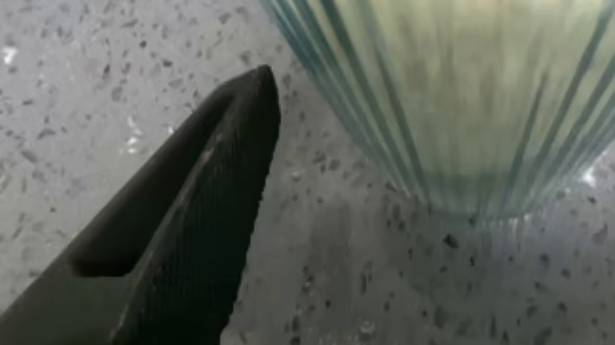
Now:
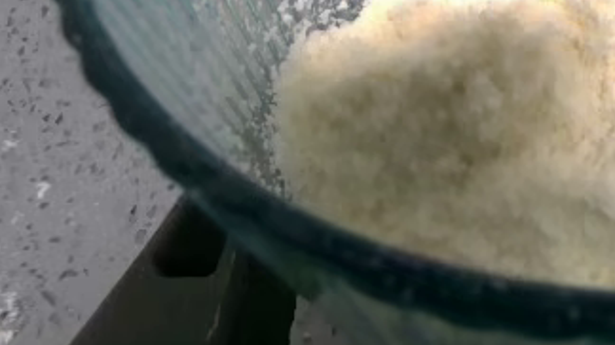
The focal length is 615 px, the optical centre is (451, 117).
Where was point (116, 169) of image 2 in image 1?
[84, 31]
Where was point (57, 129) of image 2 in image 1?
out of view
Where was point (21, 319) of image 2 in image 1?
[3, 178]
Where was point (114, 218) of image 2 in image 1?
[88, 78]
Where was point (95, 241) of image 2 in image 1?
[70, 101]
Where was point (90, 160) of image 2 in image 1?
[55, 23]
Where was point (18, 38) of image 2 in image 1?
out of view
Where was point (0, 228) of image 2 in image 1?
out of view
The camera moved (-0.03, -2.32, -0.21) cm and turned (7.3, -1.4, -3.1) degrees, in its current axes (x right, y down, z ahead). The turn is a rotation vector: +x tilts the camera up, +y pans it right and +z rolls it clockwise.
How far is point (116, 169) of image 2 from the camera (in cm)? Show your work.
In image 1: (84, 31)
Lens distortion: small
Corrected for the turn = (84, 31) rotated by (-7.3, 1.4, 3.1) degrees = (111, 92)
Parallax in y = 92 - 169 = -77 px
Pixels from centre = 92 - 117 = -25 px
Depth = (focal length * move down - pixels from centre * move ahead) / parallax = (615 * (-2.32) - (-25) * (-0.21)) / (-77) = (-1426.8 - 5.25) / (-77) = -1432.05 / (-77) = 18.6 cm
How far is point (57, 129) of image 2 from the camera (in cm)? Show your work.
In image 1: out of view, so can't triangulate
Depth by eye ~ 18.8 cm
